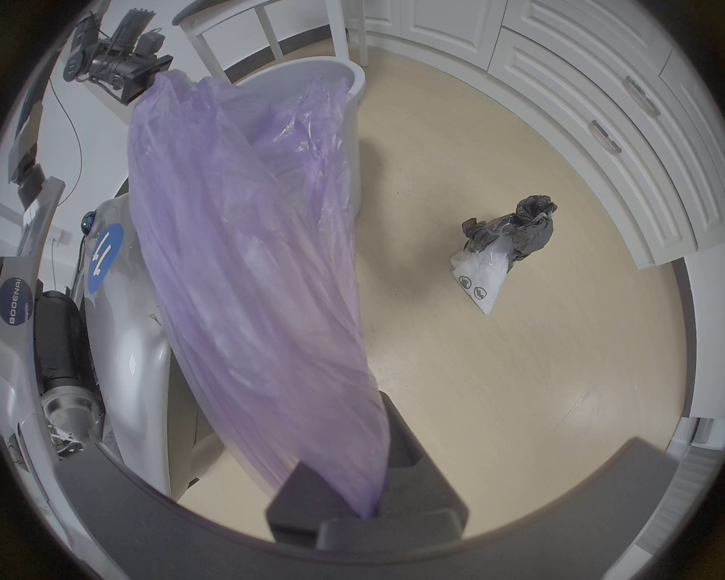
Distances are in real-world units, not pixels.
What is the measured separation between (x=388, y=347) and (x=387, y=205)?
268 millimetres

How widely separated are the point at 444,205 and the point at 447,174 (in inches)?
3.42

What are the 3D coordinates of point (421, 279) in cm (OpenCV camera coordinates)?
(10.4, -2.0, 33.6)

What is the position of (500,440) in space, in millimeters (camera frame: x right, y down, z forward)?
(269, 293, 274)

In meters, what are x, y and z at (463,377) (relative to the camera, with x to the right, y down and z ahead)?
(0.177, 0.153, 0.303)

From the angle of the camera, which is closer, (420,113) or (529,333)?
(529,333)

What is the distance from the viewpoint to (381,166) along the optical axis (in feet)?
1.259

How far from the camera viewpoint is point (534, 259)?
322 mm

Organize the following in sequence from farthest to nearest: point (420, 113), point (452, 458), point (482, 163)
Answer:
point (420, 113), point (482, 163), point (452, 458)

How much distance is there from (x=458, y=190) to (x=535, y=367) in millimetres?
391

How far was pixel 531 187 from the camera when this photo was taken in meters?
0.348

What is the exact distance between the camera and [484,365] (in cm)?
30.2

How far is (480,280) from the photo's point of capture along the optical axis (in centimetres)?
27.9

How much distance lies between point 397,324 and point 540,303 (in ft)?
0.983

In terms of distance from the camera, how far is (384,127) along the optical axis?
405 mm

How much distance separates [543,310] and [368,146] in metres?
0.523

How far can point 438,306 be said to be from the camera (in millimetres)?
326

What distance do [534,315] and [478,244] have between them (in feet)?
0.681

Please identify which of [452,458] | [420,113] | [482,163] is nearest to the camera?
[452,458]

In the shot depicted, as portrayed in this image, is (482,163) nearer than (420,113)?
Yes

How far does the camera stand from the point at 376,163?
1.267 ft

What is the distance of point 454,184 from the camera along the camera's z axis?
0.362 meters
